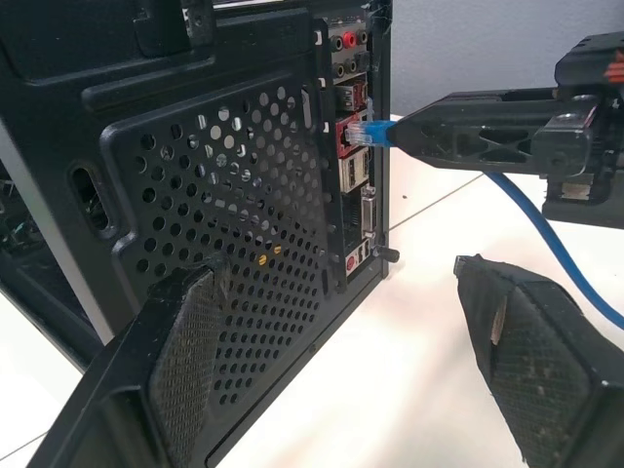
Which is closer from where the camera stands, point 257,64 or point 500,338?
point 500,338

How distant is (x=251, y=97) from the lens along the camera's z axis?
14.8 cm

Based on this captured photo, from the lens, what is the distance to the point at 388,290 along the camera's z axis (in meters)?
0.29

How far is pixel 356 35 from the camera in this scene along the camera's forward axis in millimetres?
191

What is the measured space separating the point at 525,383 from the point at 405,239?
0.27 m

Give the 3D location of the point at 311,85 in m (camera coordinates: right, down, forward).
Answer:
(0.000, -0.068, 0.173)

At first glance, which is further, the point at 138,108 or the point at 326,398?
the point at 326,398

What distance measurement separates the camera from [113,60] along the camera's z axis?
0.353ft

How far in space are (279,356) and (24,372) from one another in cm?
18.7

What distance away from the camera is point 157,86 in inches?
4.68

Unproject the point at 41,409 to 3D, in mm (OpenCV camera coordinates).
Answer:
(-166, 108, 233)

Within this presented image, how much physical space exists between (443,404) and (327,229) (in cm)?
11.4

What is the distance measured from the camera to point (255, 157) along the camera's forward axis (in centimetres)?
15.9

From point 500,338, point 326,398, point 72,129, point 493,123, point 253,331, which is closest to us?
point 500,338

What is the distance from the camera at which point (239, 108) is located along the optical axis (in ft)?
0.48

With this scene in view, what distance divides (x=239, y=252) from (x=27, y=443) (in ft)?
0.59

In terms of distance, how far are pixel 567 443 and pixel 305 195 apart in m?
0.15

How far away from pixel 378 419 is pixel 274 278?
95mm

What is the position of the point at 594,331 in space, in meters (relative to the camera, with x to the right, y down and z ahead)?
(0.047, 0.016, 0.063)

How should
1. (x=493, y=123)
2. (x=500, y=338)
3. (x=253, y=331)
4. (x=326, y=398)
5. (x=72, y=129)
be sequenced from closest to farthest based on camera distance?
(x=500, y=338) < (x=72, y=129) < (x=493, y=123) < (x=253, y=331) < (x=326, y=398)

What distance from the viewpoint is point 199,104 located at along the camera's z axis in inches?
5.17

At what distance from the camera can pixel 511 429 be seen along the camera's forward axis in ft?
0.24

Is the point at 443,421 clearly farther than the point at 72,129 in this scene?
Yes
